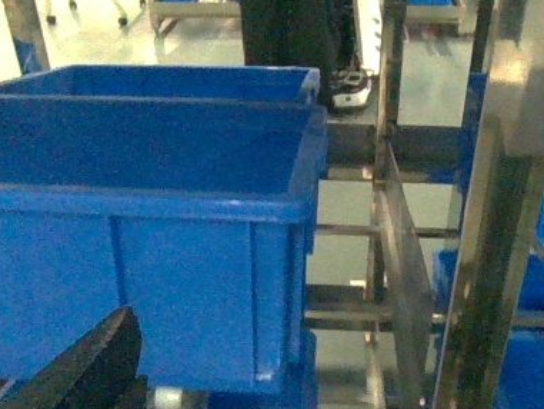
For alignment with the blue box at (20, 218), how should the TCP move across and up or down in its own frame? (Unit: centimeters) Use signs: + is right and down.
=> [-22.6, 15.9]
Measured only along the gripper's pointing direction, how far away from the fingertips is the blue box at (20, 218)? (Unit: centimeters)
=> 26.4
